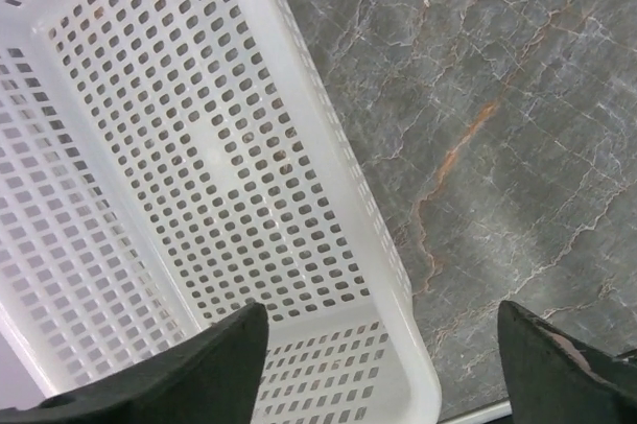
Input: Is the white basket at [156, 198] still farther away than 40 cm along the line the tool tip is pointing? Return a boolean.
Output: False
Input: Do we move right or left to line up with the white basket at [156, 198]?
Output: Left
